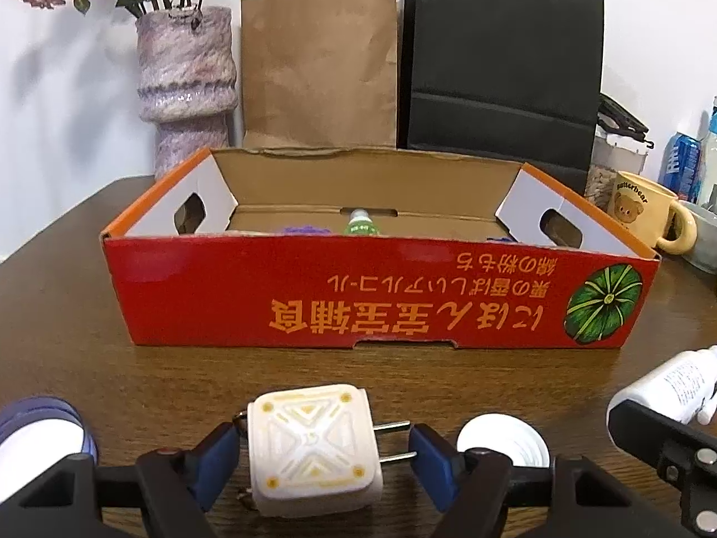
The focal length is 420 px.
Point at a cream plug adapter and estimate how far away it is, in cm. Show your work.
Location: (312, 450)
Edge pixels: (249, 459), (377, 443)
Size in pixels = √((377 − 249)² + (459 − 443)²) = 129 px
Physical size ≈ 4.2 cm
Distance from the camera = focal length × physical size / size in pixels = 420 × 4.2 / 129 = 13.7 cm
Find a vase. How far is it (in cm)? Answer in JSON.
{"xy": [187, 80], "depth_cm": 40.6}
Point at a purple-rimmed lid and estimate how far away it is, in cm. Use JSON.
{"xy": [29, 452], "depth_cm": 15.4}
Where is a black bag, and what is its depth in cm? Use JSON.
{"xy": [502, 63], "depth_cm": 38.7}
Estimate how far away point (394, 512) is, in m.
0.150
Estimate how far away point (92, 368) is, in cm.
21.4
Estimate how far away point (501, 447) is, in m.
0.154
